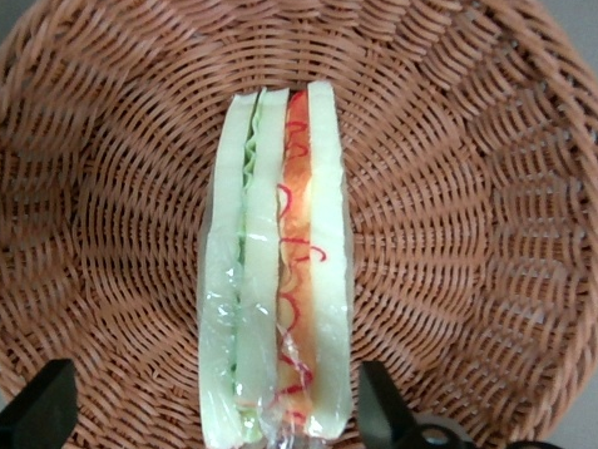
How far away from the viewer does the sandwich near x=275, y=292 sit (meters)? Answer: About 0.165 meters from the camera.
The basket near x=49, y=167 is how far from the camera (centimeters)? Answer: About 23.2 centimeters from the camera.
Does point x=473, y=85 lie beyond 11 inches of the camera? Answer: No.
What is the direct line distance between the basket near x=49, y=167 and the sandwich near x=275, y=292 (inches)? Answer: Roughly 5.6 inches.
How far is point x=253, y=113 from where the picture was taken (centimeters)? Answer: Roughly 21.1 centimeters from the viewpoint.
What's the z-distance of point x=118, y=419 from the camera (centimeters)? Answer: It's about 25.3 centimeters away.
